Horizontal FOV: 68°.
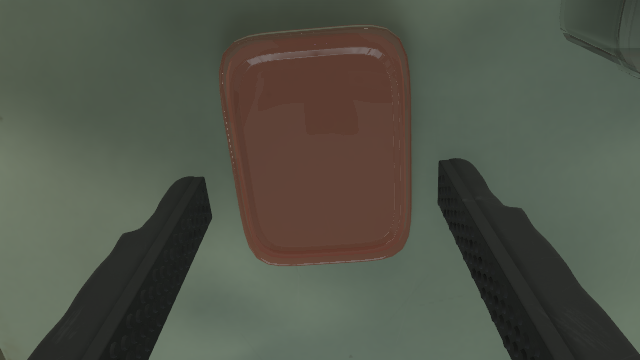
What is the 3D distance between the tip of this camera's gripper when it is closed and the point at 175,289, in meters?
0.061

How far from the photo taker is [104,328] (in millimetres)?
96

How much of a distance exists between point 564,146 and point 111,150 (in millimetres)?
192

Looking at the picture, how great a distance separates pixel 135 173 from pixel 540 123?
0.568ft

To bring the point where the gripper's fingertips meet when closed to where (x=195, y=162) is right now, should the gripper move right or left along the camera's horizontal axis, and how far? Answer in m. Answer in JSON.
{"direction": "left", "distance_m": 0.055}

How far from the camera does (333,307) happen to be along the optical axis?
23.7cm

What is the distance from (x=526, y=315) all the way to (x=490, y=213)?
3.8 cm

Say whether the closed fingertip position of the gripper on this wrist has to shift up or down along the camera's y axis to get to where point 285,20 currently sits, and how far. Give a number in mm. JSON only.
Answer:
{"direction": "up", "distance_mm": 64}

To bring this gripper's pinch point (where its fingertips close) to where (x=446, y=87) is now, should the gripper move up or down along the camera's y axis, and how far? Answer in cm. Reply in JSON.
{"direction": "up", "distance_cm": 4.0}

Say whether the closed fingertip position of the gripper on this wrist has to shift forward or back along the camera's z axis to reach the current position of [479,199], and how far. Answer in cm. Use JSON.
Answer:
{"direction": "back", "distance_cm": 3.5}

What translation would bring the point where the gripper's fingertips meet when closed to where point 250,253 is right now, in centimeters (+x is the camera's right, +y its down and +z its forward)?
(-3.4, 3.1, 5.6)

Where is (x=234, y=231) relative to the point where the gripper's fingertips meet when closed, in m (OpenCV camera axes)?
(-0.040, 0.020, 0.051)

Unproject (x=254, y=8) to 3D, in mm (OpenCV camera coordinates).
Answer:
(-25, -65, 179)

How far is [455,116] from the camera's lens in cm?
19.5

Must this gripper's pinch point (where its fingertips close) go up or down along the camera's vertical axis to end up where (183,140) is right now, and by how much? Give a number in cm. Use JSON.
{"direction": "up", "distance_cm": 2.0}

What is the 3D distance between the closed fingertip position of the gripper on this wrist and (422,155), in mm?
57

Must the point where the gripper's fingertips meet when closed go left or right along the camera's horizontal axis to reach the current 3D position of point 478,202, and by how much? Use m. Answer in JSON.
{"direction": "right", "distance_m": 0.043}

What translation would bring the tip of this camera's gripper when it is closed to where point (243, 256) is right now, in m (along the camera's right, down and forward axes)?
(-0.037, 0.033, 0.057)

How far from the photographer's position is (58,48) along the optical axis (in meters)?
0.186

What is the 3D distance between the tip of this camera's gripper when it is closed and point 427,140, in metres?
0.058
